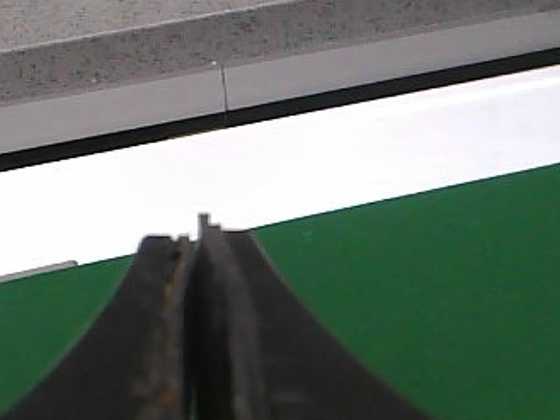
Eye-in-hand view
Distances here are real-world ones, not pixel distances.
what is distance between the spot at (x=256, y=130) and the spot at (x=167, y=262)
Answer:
19.8 inches.
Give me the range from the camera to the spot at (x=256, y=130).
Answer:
23.8 inches.
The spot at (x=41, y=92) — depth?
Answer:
21.9 inches.
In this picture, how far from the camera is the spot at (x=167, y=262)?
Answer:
4.1 inches.
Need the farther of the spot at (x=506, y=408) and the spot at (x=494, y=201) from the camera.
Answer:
The spot at (x=494, y=201).
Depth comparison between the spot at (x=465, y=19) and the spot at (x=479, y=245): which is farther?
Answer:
The spot at (x=465, y=19).
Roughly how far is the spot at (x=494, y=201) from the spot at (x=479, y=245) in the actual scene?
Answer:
1.3 inches.
